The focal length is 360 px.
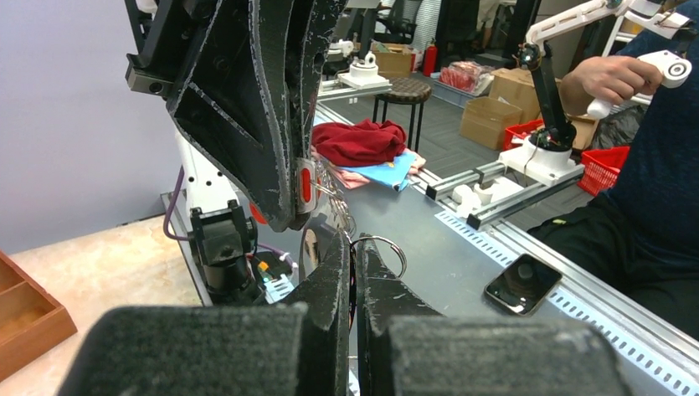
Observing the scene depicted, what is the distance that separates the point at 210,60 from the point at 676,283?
926 millimetres

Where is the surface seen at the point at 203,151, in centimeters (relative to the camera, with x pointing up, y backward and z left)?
(2.3, -17.5, 7.1)

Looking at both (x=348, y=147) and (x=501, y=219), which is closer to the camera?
(x=501, y=219)

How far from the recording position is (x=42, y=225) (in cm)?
66.0

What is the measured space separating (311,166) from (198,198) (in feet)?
1.143

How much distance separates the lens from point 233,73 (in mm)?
171

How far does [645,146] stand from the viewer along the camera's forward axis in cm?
80.2

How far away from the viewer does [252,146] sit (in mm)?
168

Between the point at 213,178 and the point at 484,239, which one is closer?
the point at 213,178

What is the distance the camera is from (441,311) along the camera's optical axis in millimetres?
546

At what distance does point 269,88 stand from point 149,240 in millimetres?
606

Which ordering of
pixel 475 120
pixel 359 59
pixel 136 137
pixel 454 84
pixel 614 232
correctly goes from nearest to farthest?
pixel 136 137 → pixel 614 232 → pixel 359 59 → pixel 475 120 → pixel 454 84

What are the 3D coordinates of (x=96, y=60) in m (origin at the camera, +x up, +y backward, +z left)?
(0.225, -0.591, 0.414)

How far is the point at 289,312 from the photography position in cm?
3.6

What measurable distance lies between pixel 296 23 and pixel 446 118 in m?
3.547

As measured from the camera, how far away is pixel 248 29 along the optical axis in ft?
0.529

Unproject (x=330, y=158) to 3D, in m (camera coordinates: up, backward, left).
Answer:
(0.092, -0.844, 0.045)

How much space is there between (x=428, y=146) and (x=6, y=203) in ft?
8.602

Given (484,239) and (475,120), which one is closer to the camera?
(484,239)

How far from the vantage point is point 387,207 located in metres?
0.771

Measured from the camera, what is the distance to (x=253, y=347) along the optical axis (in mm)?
32

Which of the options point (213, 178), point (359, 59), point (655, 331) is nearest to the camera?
point (213, 178)

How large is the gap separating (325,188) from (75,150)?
0.665m
